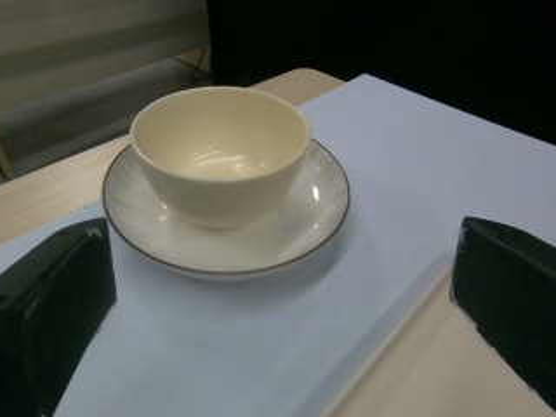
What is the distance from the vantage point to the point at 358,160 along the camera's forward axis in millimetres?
361

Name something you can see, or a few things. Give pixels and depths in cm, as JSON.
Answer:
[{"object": "bowl", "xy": [223, 146], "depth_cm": 32.1}]

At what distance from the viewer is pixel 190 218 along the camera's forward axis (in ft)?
0.801

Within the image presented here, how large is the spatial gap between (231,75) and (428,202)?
107.4 centimetres

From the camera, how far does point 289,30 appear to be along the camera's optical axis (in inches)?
40.48

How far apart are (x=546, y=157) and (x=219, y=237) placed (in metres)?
0.337

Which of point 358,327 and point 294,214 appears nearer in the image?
point 358,327

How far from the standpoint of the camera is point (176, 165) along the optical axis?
0.303 meters

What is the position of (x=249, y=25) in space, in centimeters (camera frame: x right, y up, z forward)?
(-8.6, 53.9, 110.3)

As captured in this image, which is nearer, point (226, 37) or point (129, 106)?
point (226, 37)

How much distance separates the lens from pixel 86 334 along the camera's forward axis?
0.076 metres

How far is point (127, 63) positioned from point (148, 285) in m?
1.349

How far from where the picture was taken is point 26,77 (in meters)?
1.131

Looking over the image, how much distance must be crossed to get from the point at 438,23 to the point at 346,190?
58.8 centimetres

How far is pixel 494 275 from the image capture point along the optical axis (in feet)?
0.277

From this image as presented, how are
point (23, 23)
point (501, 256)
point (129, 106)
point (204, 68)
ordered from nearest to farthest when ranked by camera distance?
point (501, 256) → point (23, 23) → point (129, 106) → point (204, 68)

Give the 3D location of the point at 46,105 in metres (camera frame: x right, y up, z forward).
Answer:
(-0.916, 0.409, 1.405)

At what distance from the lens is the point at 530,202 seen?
0.339 metres
